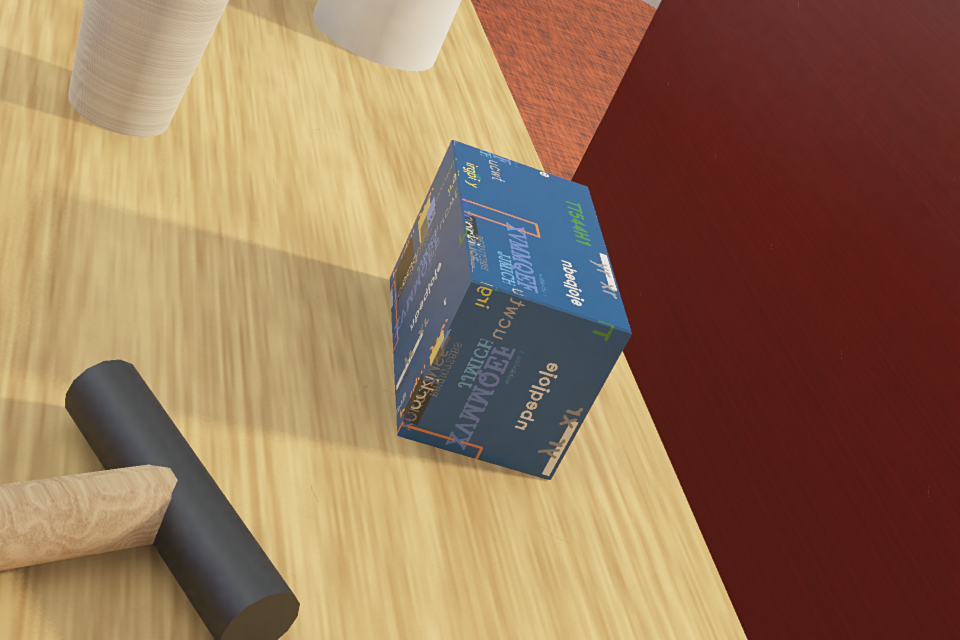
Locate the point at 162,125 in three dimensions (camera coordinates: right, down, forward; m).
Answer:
(-0.149, -0.091, 0.692)

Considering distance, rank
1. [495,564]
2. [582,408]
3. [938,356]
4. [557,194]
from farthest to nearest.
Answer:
[938,356] > [557,194] > [582,408] > [495,564]

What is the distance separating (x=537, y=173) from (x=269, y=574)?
0.261 m

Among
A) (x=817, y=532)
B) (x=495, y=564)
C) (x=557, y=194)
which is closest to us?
(x=495, y=564)

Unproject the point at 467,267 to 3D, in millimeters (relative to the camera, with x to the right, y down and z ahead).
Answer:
(-5, -19, 546)

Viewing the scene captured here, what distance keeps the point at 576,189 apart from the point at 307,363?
14.5 centimetres

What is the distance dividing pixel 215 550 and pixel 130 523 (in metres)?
0.027

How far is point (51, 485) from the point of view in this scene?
0.433 meters

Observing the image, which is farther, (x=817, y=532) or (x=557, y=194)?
(x=817, y=532)

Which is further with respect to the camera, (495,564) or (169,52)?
(169,52)

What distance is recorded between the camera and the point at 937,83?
1121mm

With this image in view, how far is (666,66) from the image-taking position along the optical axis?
156.0cm

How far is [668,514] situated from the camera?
23.76 inches

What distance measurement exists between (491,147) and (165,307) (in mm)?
311

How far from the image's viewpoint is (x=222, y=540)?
1.453ft

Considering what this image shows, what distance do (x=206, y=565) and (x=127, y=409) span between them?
0.067 m

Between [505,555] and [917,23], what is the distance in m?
0.779

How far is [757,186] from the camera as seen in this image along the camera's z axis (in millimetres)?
1330

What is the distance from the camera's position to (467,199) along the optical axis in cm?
59.0

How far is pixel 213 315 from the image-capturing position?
58.8cm

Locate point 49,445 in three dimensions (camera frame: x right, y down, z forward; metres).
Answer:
(-0.142, 0.041, 0.486)

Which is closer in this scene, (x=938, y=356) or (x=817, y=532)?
(x=938, y=356)

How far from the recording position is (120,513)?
0.441 metres
